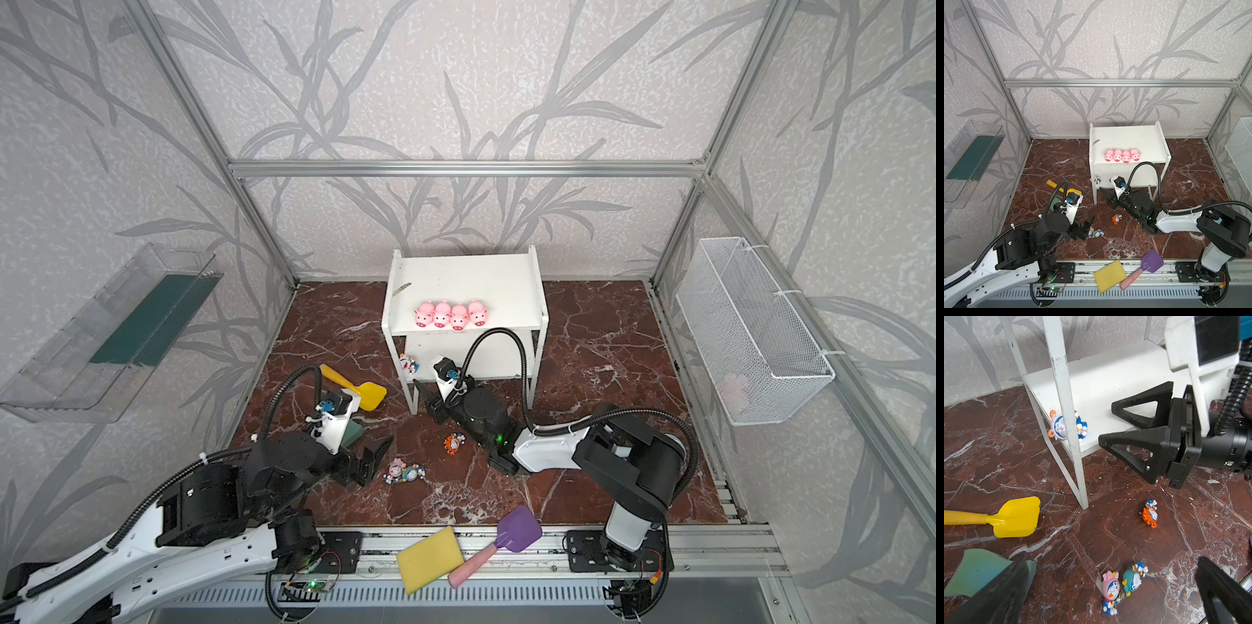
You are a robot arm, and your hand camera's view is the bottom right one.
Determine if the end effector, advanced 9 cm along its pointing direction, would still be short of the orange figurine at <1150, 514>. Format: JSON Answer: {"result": true}
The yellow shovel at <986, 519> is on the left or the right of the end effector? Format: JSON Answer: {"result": "left"}
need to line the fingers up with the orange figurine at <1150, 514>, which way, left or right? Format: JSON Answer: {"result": "right"}
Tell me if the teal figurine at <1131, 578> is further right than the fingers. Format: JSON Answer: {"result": true}
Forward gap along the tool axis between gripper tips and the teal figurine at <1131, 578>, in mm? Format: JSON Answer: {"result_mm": 107}
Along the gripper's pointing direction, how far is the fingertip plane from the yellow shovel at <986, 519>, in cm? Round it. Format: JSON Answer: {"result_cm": 19}
